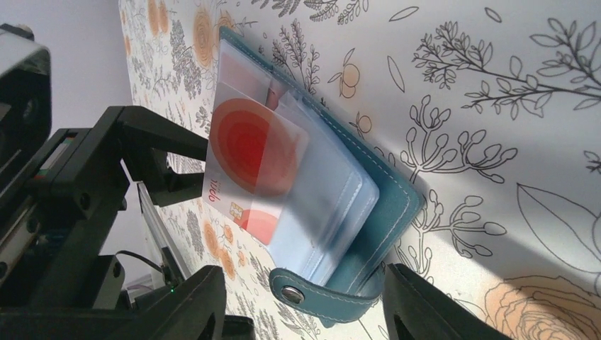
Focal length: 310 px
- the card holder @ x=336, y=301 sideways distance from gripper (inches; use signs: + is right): +0.4
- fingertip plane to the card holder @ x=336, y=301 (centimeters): 1.3
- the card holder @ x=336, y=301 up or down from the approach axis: down
